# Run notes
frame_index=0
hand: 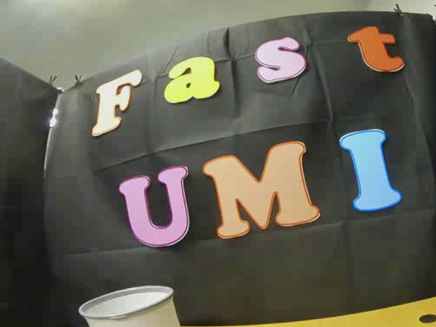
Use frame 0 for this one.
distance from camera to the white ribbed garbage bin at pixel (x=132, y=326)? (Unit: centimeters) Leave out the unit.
37.5
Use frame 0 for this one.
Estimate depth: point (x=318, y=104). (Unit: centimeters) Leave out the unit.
85.6
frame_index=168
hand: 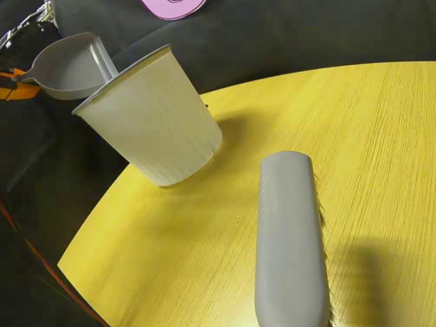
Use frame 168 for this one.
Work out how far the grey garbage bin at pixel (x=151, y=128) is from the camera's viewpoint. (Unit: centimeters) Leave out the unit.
36.2
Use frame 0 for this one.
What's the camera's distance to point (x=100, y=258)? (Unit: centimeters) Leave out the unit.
95.0
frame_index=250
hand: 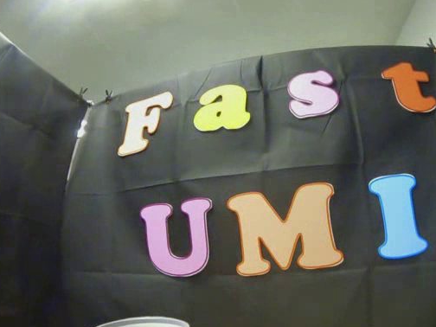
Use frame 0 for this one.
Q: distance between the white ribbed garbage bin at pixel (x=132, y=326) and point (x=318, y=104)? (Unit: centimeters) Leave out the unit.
83.1
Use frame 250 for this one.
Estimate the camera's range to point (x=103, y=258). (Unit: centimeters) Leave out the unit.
81.2
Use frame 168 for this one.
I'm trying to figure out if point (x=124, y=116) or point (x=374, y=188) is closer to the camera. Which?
point (x=374, y=188)
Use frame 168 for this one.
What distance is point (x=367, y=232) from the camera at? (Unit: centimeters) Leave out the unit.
19.7
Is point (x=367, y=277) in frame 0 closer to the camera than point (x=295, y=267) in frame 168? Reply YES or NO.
NO
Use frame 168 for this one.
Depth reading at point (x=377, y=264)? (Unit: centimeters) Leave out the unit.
17.3
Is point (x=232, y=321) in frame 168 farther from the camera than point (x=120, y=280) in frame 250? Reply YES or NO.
NO
